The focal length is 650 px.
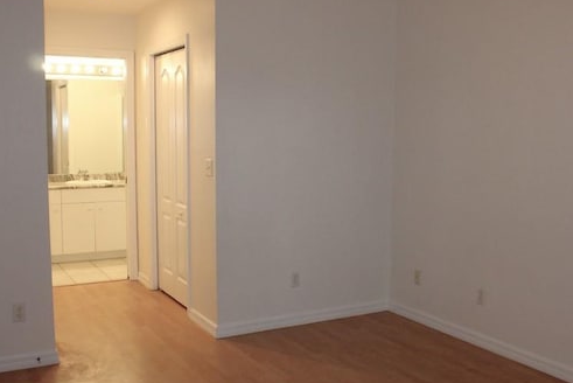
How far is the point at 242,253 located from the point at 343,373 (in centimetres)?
119

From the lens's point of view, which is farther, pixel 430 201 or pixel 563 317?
pixel 430 201

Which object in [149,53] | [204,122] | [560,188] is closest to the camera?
[560,188]

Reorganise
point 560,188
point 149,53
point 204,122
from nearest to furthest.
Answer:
point 560,188, point 204,122, point 149,53

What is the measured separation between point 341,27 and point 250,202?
4.90 ft

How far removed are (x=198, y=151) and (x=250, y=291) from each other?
1.10 m

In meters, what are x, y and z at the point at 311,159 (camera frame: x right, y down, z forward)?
(0.18, -0.24, 4.87)

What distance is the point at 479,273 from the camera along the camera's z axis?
14.5 ft

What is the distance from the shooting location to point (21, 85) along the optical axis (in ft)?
12.8

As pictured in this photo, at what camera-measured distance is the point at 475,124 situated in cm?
439

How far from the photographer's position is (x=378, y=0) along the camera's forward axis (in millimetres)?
5012

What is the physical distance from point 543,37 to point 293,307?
2563 mm

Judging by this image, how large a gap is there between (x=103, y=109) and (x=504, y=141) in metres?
4.77

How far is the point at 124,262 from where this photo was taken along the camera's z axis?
722cm

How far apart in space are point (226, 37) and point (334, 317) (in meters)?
2.25

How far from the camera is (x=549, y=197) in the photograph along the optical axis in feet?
12.7

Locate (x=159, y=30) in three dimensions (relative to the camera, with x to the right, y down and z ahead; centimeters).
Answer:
(-106, -134, 547)

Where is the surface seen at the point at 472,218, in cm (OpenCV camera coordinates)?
(129, 19, 445)

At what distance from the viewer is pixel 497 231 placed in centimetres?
424

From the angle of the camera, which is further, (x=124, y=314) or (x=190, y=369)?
(x=124, y=314)

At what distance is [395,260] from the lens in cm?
523

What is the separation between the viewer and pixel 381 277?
5.27 meters

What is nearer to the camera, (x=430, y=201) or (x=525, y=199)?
(x=525, y=199)
